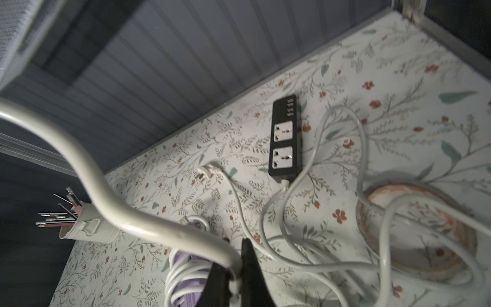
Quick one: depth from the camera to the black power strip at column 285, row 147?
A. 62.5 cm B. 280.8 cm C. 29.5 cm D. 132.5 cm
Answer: C
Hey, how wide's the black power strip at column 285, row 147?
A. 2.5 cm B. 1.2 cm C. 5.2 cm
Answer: C
